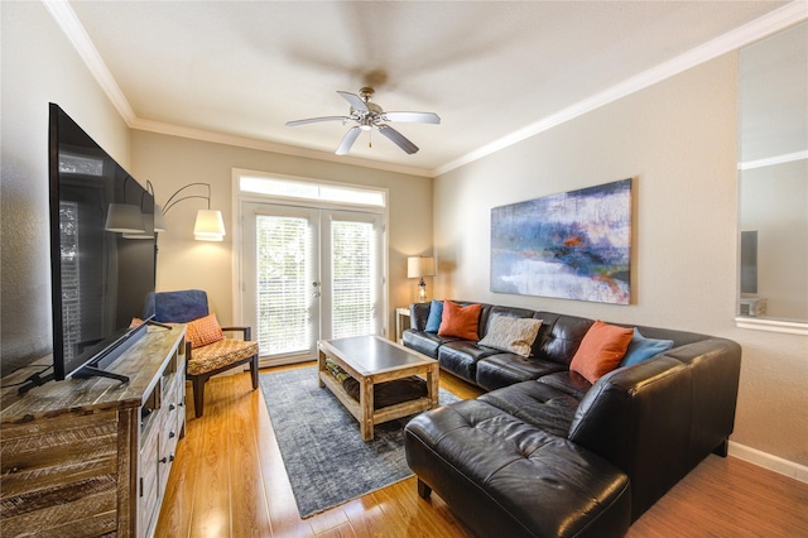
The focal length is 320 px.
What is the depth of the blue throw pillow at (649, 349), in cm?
210.5
